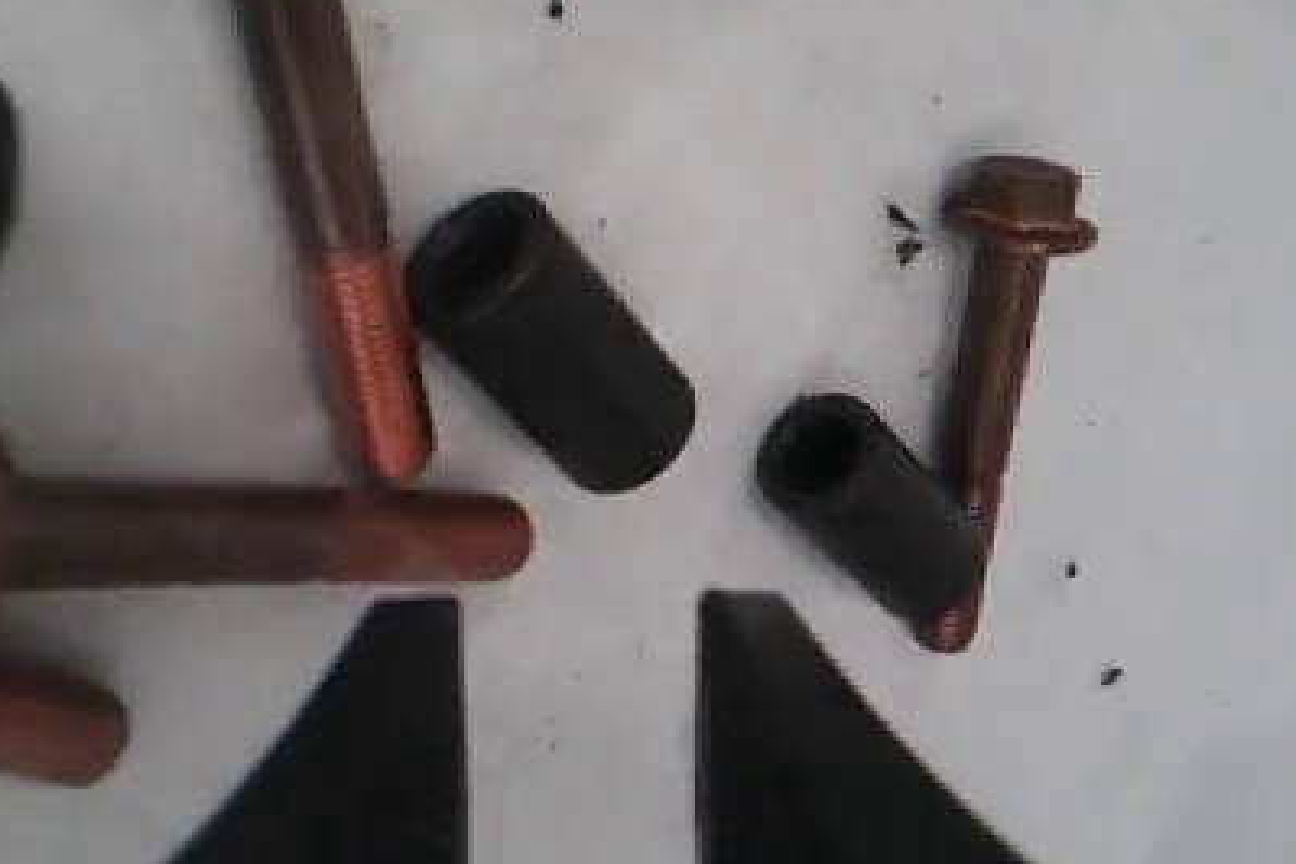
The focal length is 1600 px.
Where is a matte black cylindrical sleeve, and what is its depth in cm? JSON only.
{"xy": [508, 297], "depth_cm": 15.8}
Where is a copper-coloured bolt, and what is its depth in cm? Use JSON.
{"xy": [1015, 203], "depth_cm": 21.4}
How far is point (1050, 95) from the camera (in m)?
0.230
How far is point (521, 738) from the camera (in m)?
0.193
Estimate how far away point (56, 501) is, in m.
0.139
